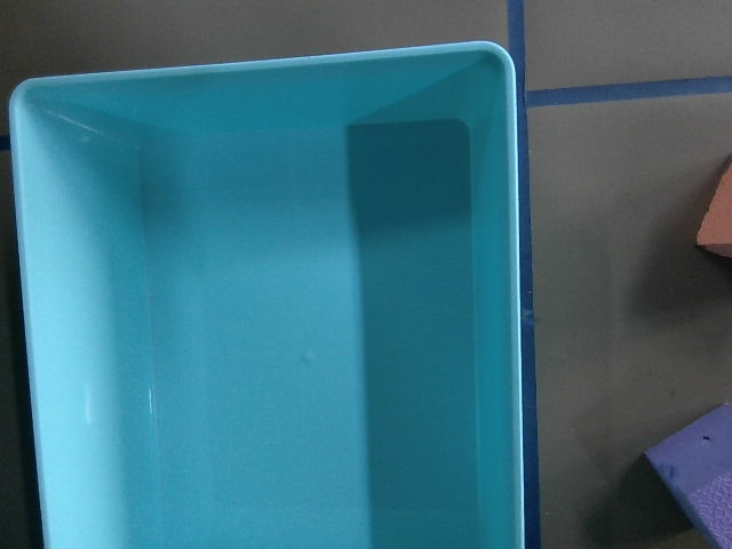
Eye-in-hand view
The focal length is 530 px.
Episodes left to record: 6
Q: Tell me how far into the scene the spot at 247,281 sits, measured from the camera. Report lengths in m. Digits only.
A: 0.346
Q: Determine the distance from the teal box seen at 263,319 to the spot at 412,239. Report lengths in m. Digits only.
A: 0.110
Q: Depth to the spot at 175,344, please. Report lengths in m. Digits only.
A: 0.350
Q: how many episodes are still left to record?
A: There are 6 episodes left to record.
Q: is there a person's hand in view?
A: No, none visible.
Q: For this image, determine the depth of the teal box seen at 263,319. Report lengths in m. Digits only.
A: 0.347
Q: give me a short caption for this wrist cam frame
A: Empty blue bin beside foam-like blocks
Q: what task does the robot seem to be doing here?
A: It's probably sorting or placing blocks into the bin, though none have been put in yet.
